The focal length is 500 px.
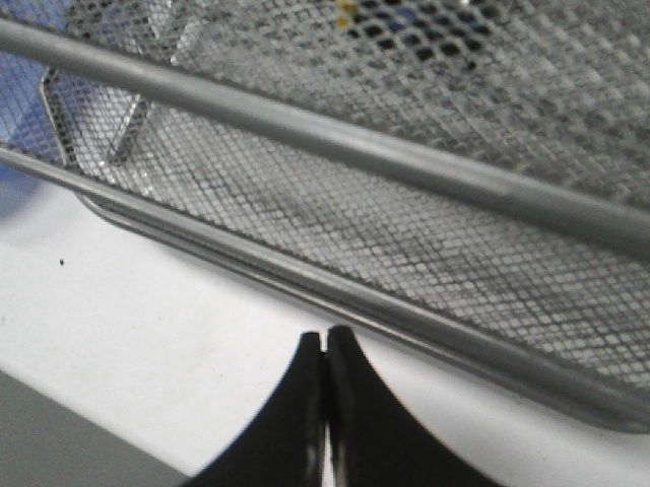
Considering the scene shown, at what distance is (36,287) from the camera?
0.26m

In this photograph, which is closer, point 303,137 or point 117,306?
point 303,137

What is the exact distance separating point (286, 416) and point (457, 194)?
0.04 metres

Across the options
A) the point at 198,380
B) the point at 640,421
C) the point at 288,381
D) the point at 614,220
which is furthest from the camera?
the point at 198,380

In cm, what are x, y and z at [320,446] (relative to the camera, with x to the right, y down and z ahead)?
(0.0, 3.0, 7.1)

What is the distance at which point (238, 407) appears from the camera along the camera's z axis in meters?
0.22

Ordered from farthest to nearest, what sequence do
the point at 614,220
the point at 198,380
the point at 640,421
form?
the point at 198,380 > the point at 640,421 > the point at 614,220

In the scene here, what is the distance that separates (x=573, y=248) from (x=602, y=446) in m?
0.08

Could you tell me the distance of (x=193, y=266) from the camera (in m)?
0.24

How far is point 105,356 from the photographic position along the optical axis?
0.24 metres

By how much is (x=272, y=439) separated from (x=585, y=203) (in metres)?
0.05

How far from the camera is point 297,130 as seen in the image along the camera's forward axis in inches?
2.93

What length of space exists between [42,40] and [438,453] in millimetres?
108

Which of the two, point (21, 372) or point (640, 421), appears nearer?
point (640, 421)

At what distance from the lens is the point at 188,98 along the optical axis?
0.08 metres

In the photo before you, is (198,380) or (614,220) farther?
(198,380)

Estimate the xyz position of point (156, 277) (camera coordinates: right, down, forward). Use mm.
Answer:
(-81, 22, 246)

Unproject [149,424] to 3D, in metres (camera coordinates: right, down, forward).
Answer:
(-0.077, 0.086, 0.225)

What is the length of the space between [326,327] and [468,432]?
0.07m

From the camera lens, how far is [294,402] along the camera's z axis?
82 millimetres

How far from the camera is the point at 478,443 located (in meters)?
0.20

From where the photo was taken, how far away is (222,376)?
22.5 centimetres

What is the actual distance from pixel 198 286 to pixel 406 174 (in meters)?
0.19
